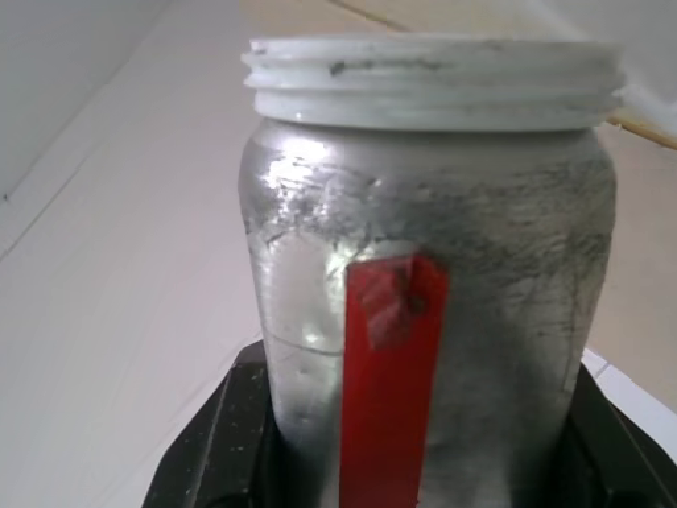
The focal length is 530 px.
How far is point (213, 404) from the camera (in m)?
0.07
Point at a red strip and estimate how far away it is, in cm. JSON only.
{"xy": [395, 296], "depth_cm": 5.6}
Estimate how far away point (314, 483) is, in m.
0.07
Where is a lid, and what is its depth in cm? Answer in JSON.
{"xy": [401, 79], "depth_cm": 5.2}
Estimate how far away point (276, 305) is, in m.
0.06
